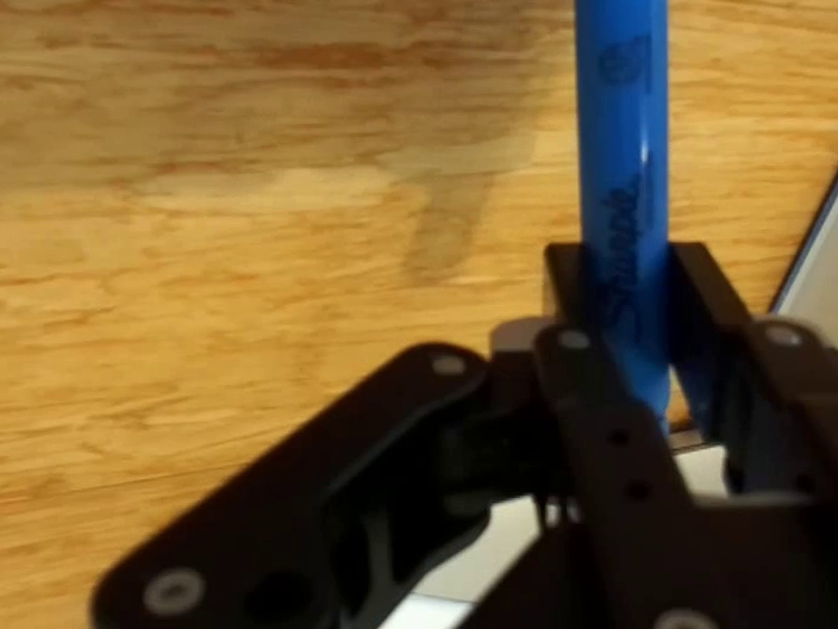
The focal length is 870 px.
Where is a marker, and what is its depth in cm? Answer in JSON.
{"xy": [621, 94], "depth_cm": 15.6}
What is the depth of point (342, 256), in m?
0.207
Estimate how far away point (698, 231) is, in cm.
25.5
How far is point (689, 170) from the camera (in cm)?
24.1
